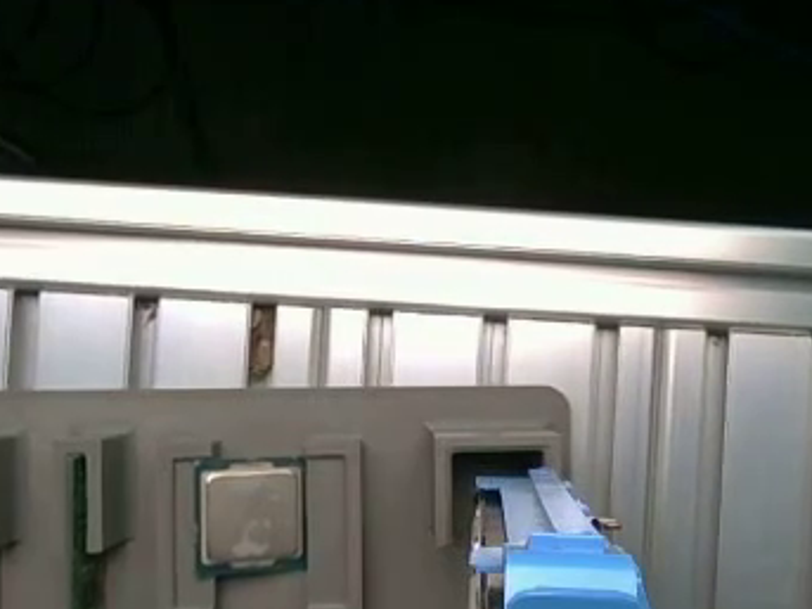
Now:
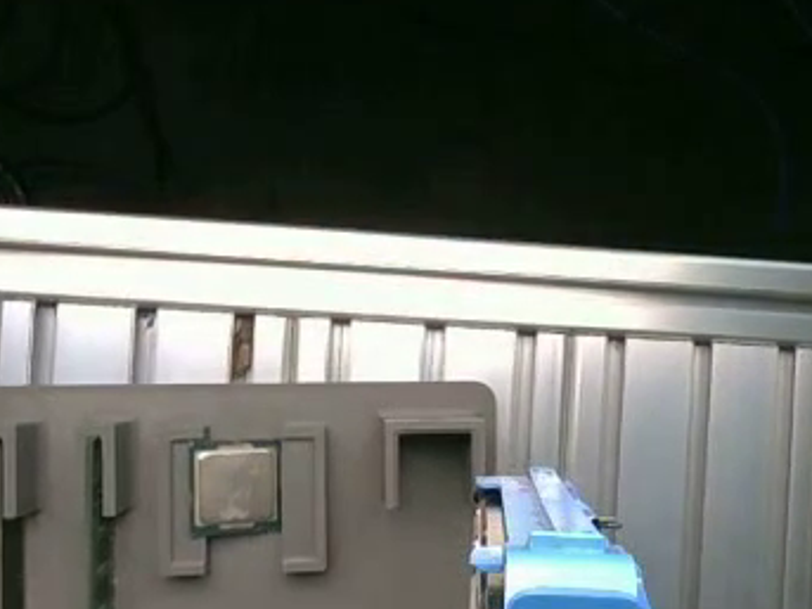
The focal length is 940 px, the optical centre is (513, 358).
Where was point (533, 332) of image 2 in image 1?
[615, 326]
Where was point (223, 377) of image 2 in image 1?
[238, 382]
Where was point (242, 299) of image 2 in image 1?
[260, 285]
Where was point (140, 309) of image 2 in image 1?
[139, 298]
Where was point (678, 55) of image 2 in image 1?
[743, 35]
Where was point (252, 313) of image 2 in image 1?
[272, 303]
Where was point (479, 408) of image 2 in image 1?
[550, 420]
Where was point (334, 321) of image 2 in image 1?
[373, 312]
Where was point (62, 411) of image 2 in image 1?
[41, 422]
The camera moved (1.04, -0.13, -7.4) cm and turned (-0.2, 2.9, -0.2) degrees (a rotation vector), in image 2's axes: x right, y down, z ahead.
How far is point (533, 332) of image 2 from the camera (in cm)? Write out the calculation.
Same point in image 1: (615, 326)
Lens distortion: small
With the camera's turn undone = (615, 326) rotated by (0.2, -2.9, 0.2) degrees = (567, 323)
Parallax in x = 567 - 533 = 34 px
Pixels from centre = 567 - 513 = 54 px
Depth = (focal length × move right - pixels from centre × move ahead) / parallax = (940 × 1.04 - 54 × (-7.4)) / 34 = (977.6 - (-399.6)) / 34 = 1377.2 / 34 = 40.5 cm
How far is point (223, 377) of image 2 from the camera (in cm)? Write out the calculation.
Same point in image 1: (238, 382)
Lens distortion: small
With the camera's turn undone = (238, 382) rotated by (0.2, -2.9, 0.2) degrees = (185, 378)
Parallax in x = 185 - 223 = -38 px
Pixels from centre = 185 - 513 = -328 px
Depth = (focal length × move right - pixels from centre × move ahead) / parallax = (940 × 1.04 - (-328) × (-7.4)) / (-38) = (977.6 - 2427.2) / (-38) = -1449.6 / (-38) = 38.1 cm
